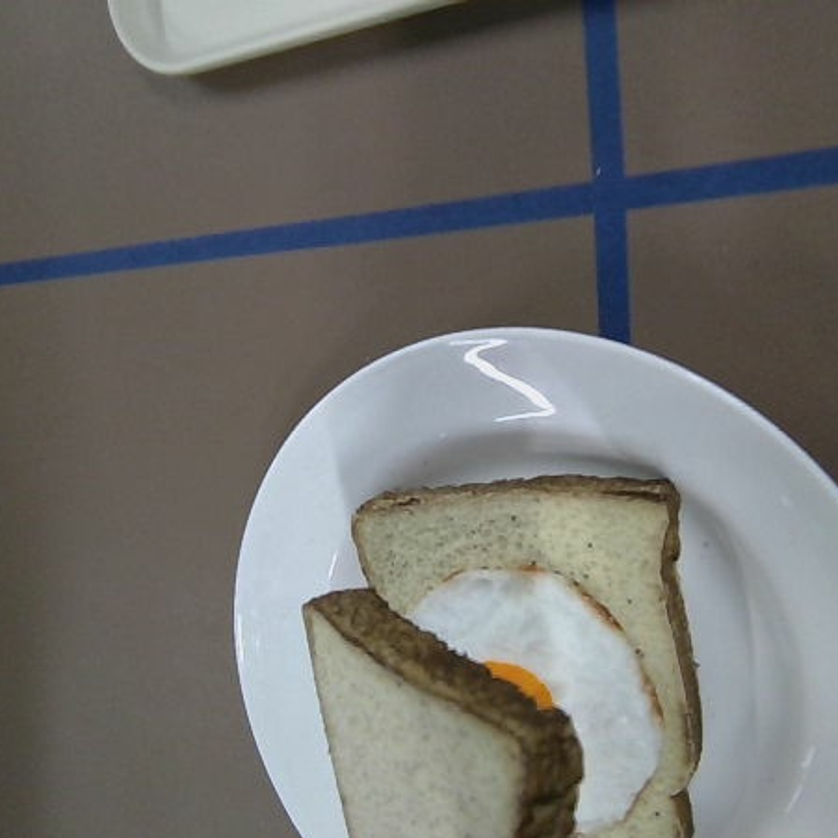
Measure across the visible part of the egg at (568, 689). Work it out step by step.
Actual span ≈ 8.2 cm
Edge pixels: (473, 571), (644, 784)
Span in the image = √((644 − 473)² + (784 − 571)²) = 273 px
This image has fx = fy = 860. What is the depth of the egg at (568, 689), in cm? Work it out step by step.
Distance from the camera = focal length × actual span / span in the image = 860 × 8.2 / 273 = 25.8 cm
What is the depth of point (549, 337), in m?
0.241
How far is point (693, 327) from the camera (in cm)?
25.8
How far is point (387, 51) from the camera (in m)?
0.293
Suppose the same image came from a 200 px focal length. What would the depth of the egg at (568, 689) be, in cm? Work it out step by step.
Distance from the camera = focal length × actual span / span in the image = 200 × 8.2 / 273 = 6.0 cm
